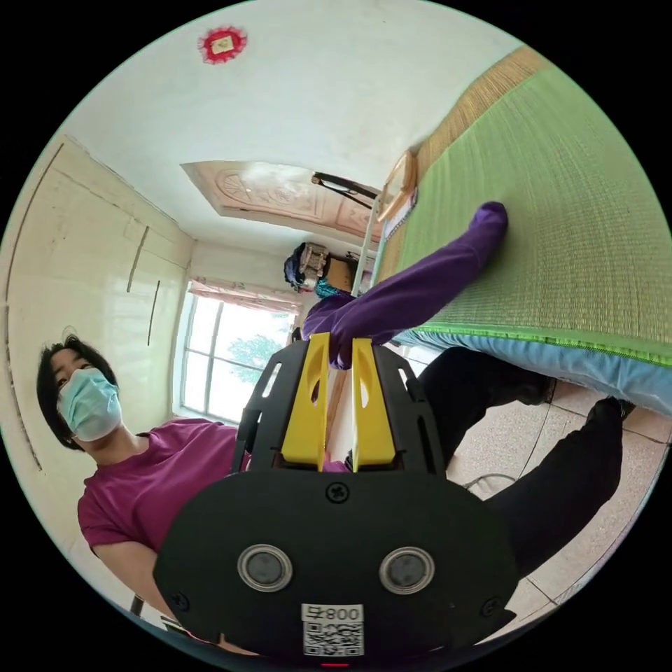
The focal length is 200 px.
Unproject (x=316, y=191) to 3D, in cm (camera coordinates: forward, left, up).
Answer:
(138.0, 20.6, 126.4)

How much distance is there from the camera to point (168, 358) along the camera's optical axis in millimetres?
2813

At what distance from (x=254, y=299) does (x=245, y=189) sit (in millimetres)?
1798

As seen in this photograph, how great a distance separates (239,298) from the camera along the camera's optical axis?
2929mm

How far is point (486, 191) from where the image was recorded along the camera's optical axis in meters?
0.293

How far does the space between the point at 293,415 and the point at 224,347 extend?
3.863 meters

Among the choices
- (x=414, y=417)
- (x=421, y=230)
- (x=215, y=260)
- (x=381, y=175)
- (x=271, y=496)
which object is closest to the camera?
(x=271, y=496)

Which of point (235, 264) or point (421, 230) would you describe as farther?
point (235, 264)

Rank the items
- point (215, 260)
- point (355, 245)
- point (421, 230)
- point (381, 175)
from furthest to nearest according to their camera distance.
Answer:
point (215, 260) > point (355, 245) > point (381, 175) > point (421, 230)

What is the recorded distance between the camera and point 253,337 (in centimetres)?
331.0

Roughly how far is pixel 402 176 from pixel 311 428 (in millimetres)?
1075

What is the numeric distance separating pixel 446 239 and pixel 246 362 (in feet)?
11.881

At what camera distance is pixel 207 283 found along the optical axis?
2761mm

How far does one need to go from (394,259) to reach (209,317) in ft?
11.651

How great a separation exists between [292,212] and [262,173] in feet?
2.083

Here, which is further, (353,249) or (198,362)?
(198,362)

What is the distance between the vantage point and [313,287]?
2.587m

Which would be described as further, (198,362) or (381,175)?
(198,362)

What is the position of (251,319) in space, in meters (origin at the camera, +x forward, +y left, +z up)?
(3.239, 1.552, 0.384)

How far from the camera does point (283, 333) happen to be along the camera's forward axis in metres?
3.325

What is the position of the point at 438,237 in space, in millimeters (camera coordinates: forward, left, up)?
(501, -293, 310)

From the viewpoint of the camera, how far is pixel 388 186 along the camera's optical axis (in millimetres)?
939

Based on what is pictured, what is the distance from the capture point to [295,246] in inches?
99.05
